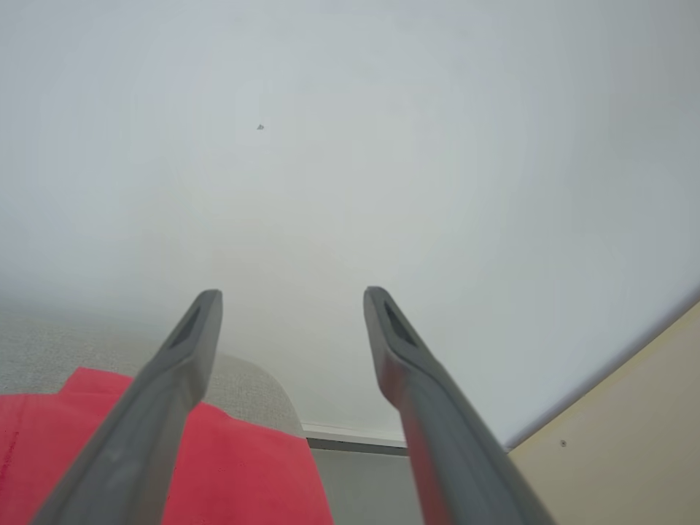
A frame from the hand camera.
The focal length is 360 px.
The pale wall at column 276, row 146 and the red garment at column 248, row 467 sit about 295mm from each other.
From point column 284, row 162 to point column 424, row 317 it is 299mm.
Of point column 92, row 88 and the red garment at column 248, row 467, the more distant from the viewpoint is point column 92, row 88.
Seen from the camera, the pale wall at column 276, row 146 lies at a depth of 370mm.
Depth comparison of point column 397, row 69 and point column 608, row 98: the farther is point column 608, row 98.
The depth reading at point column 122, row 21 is 286mm.
